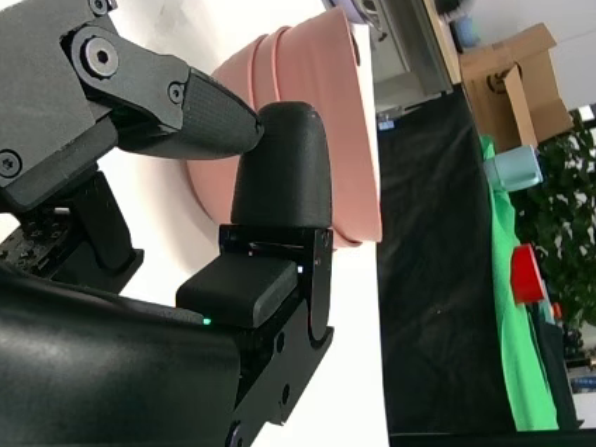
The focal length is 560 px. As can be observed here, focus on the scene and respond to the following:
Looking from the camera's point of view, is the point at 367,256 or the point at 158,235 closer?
the point at 158,235

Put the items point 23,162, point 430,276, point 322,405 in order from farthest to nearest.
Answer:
point 430,276
point 322,405
point 23,162

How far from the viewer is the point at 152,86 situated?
92 mm

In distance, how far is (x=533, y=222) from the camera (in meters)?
3.272

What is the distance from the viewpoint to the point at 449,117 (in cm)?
106.2

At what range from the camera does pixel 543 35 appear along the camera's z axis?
182.4cm

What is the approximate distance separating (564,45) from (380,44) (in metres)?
0.730

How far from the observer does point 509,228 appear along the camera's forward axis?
100.0cm

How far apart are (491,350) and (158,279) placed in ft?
2.278

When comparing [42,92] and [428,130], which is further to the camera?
[428,130]

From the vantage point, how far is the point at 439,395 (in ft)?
2.779

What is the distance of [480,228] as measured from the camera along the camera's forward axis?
928 mm

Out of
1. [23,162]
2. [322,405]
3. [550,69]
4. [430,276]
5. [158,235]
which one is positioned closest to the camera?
[23,162]

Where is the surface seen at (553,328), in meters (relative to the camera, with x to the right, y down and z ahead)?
(0.561, 0.231, 1.273)

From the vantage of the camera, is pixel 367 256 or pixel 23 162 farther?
pixel 367 256

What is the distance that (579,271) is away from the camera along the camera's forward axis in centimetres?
311.7

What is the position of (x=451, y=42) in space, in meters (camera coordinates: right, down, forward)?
(0.494, -0.584, 1.824)

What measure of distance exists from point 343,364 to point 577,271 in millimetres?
3021

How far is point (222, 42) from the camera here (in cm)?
37.8

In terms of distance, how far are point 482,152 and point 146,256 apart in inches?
35.37

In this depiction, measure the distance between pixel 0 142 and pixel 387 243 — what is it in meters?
0.910

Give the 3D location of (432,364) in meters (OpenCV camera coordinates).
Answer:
(0.202, 0.214, 0.861)

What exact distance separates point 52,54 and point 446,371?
2.802 feet
